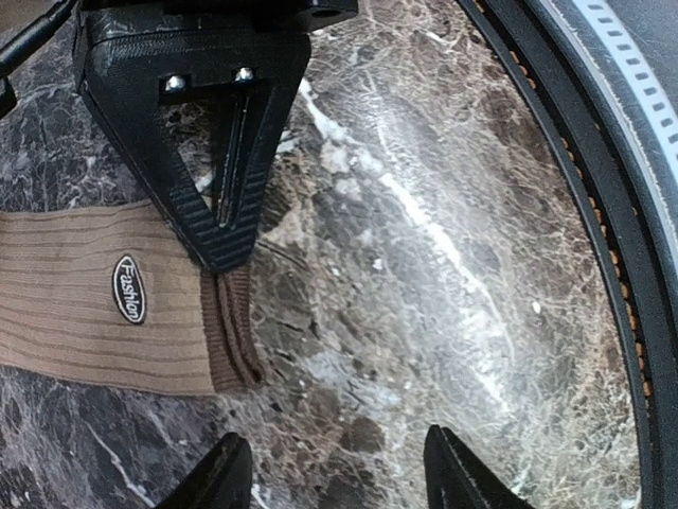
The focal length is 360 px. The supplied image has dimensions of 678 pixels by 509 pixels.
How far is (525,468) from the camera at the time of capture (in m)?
0.127

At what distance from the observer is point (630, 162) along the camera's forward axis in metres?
0.144

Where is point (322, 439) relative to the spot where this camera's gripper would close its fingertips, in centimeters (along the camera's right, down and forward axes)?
(-0.5, 1.6, 3.5)

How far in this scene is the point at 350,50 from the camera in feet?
0.482

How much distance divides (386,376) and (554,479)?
103 mm

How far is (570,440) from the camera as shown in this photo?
12.8 cm

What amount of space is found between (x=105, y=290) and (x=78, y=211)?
0.135ft

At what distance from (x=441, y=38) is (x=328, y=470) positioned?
19.8cm

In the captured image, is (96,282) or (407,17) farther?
(407,17)

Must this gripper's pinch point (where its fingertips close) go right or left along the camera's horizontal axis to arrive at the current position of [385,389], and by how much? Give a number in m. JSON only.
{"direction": "right", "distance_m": 0.018}

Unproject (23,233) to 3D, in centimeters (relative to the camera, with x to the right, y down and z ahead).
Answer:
(-15.0, -1.1, 13.4)

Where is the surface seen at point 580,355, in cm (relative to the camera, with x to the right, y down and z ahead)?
(11.2, 4.5, 13.3)

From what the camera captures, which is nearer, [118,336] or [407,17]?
[118,336]

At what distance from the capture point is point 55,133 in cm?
14.1

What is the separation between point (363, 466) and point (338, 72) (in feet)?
0.538

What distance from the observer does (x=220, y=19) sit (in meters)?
0.079

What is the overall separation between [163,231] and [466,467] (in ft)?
0.419

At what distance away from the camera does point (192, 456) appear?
12.6 centimetres

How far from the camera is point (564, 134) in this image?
0.147 meters

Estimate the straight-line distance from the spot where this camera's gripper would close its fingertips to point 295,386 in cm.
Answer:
4.1

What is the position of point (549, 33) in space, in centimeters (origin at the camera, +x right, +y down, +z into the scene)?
(12.4, -12.6, 15.3)

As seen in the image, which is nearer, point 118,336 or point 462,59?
point 118,336

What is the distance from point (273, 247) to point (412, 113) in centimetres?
8.0

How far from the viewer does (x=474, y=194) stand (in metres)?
0.140

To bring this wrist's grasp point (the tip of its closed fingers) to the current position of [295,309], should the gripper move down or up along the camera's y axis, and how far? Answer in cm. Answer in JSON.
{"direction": "up", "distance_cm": 3.4}
